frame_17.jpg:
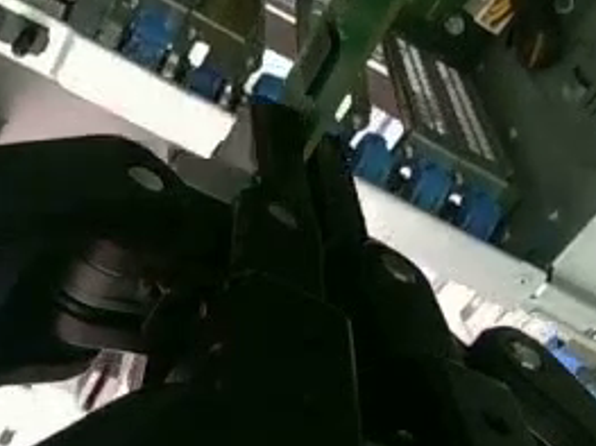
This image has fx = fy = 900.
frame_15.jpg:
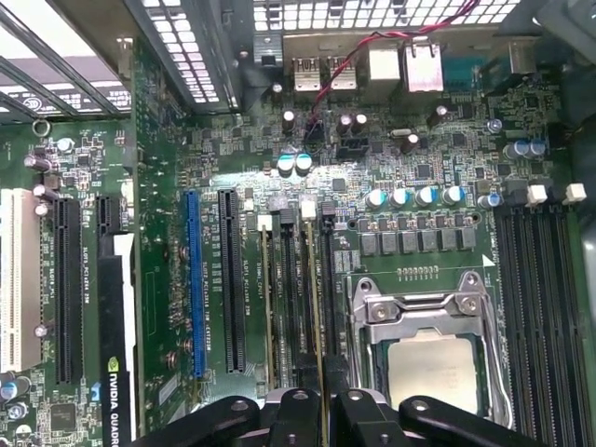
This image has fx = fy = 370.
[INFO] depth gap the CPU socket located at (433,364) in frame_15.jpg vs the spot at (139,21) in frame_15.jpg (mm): 63
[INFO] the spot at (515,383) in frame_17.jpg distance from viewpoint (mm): 122
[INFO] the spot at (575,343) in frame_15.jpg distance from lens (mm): 187
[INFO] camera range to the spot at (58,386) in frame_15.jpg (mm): 180
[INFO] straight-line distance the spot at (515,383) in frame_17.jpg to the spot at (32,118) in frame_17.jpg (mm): 349
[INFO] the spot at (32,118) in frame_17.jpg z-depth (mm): 426
